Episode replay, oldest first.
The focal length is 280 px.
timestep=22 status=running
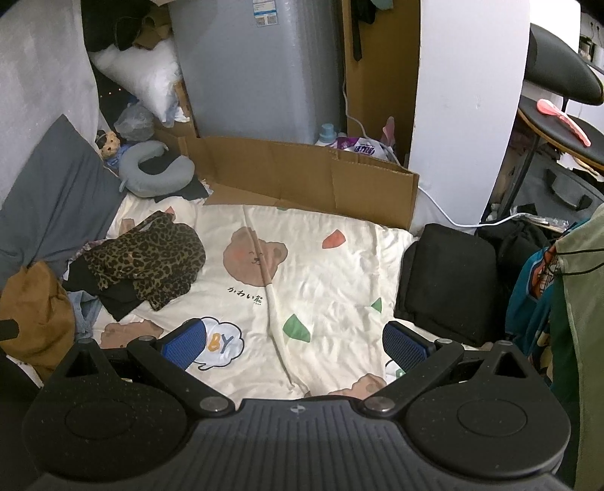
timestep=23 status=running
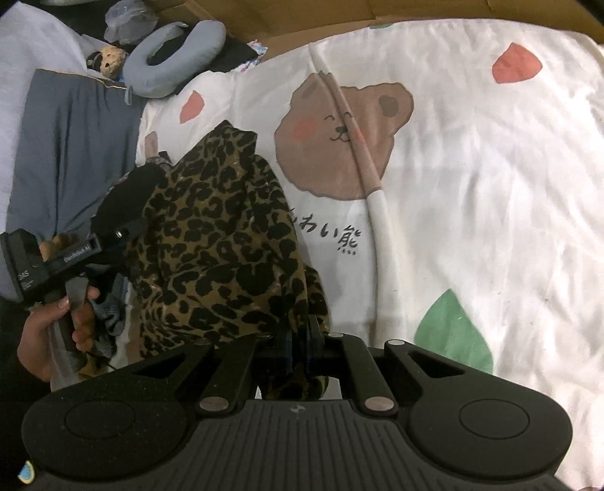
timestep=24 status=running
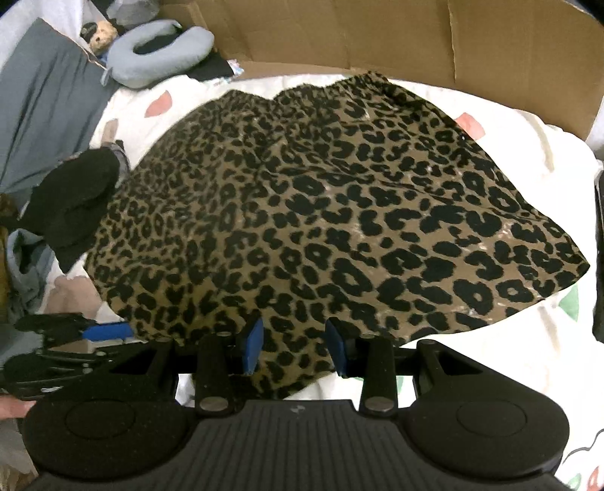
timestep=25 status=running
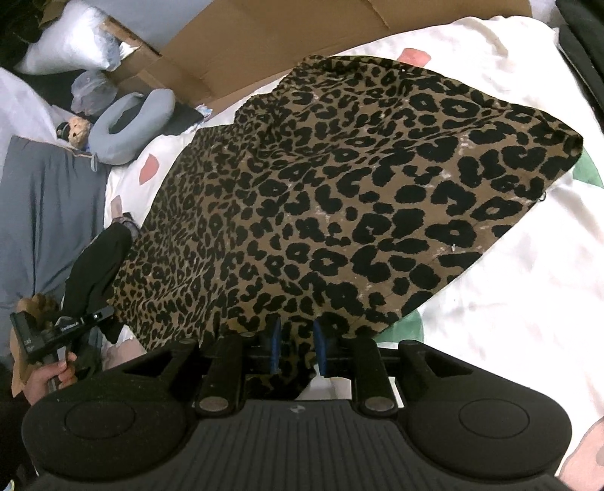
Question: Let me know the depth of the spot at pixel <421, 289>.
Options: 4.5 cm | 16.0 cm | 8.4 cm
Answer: 16.0 cm

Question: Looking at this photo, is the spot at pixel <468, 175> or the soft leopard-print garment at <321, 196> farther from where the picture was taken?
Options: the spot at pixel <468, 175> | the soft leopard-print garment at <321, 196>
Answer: the soft leopard-print garment at <321, 196>

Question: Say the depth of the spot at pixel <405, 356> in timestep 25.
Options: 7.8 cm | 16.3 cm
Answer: 7.8 cm

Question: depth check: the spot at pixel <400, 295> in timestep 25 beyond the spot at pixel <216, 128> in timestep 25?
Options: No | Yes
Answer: No

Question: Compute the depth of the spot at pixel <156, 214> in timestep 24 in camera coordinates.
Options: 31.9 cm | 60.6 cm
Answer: 31.9 cm

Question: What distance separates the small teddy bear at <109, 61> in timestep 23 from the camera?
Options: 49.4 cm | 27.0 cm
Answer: 49.4 cm

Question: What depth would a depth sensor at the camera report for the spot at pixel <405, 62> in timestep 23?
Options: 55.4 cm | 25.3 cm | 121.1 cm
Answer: 25.3 cm

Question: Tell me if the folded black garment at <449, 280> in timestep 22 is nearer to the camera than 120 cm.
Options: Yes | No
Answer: Yes

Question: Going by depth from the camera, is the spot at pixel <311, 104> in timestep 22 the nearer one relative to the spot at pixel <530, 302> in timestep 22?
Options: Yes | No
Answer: No

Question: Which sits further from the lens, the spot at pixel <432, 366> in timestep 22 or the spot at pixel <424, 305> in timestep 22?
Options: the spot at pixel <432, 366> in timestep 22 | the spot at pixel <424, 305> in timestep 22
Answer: the spot at pixel <424, 305> in timestep 22

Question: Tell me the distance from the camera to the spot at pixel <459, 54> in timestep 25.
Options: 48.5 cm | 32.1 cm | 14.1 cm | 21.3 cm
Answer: 21.3 cm

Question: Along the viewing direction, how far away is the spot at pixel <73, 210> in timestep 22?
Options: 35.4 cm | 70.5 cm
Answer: 70.5 cm

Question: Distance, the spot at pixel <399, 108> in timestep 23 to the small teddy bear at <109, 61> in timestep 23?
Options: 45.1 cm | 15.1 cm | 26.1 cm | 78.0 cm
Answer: 78.0 cm

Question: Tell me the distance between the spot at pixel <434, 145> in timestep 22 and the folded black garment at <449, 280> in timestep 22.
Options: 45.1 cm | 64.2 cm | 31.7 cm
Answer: 31.7 cm

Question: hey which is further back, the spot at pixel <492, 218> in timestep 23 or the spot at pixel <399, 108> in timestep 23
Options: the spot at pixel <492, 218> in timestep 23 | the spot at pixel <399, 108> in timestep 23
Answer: the spot at pixel <399, 108> in timestep 23

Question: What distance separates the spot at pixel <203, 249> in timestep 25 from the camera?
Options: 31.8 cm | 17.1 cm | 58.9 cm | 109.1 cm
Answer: 31.8 cm

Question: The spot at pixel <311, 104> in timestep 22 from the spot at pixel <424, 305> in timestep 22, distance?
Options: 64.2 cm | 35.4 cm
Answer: 64.2 cm

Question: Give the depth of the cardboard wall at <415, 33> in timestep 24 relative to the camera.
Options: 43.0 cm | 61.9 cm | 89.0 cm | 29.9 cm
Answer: 29.9 cm

